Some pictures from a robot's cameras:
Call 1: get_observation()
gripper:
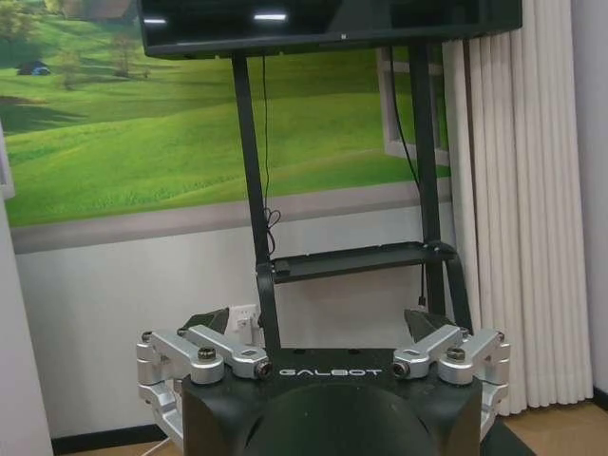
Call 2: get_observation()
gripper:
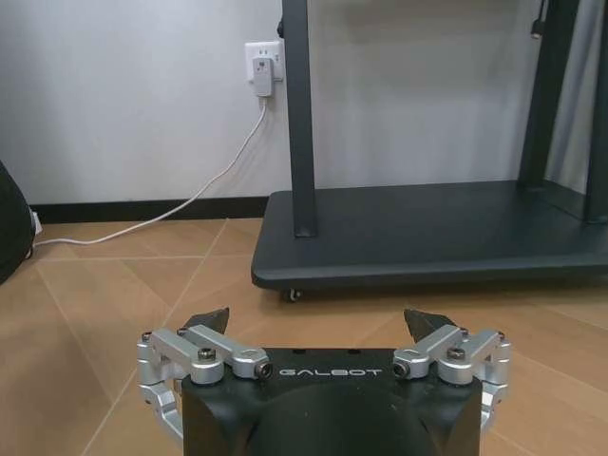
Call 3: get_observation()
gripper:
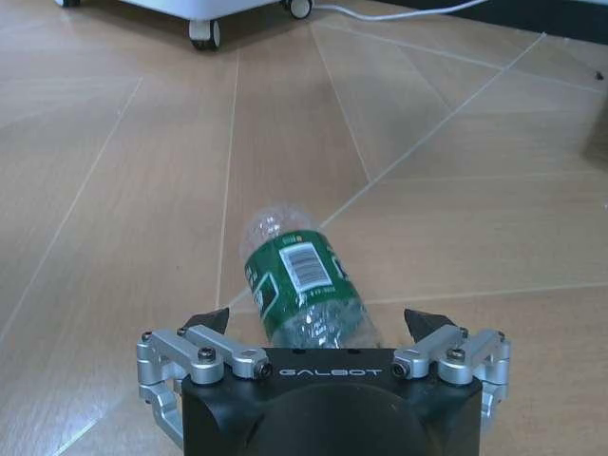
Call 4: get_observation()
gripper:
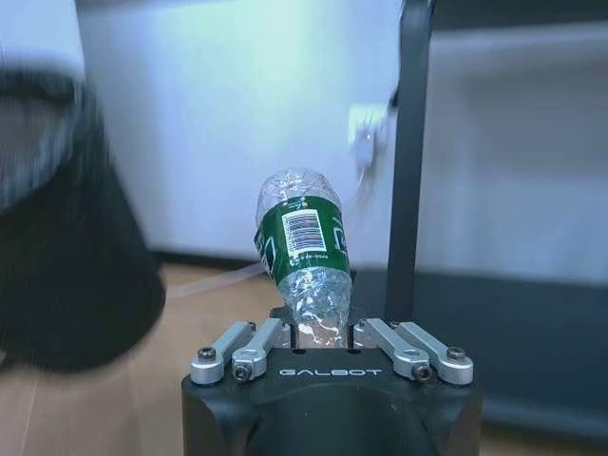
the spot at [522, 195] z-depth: 77.8 cm.
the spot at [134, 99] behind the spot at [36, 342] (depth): 63.4 cm.
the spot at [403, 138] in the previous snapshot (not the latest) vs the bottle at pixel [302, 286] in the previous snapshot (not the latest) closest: The bottle at pixel [302, 286] in the previous snapshot (not the latest).
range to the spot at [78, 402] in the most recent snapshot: 57.0 cm.
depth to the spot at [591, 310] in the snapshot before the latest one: 26.2 cm.
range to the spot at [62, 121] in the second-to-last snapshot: 45.6 cm.
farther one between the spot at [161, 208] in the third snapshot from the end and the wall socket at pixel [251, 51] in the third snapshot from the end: The spot at [161, 208] in the third snapshot from the end.
